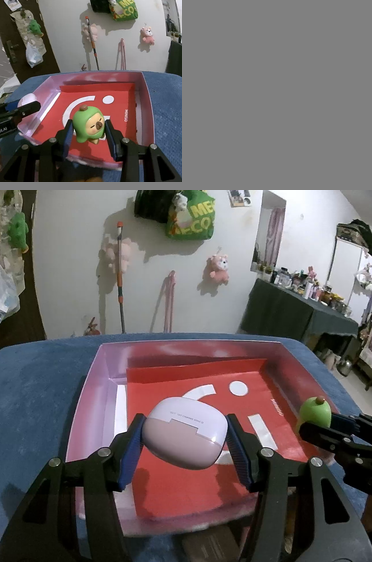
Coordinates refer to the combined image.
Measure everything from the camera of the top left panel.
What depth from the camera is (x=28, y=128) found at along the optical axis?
23.8cm

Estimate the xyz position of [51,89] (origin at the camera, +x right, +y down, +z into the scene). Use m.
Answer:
(-0.153, -0.008, 0.352)

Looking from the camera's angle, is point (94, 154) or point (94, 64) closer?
point (94, 154)

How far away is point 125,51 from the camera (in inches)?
47.87

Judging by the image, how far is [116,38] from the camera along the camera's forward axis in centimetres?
113.8

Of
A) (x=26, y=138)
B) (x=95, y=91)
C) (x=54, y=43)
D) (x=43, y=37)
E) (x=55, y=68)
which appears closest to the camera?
(x=26, y=138)

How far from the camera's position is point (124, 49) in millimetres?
1205

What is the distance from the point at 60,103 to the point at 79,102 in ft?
0.220

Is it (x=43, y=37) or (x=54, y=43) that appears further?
(x=54, y=43)

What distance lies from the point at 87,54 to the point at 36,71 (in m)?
0.749

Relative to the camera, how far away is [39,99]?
0.296 m

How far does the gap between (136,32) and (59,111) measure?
1325 millimetres

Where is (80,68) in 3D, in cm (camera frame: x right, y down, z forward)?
(-17.3, -36.7, 155.3)

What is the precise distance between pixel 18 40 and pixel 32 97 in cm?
106.9

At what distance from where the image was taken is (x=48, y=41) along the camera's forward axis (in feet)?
4.176

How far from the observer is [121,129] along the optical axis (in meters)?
0.190

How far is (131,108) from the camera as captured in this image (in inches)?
8.99
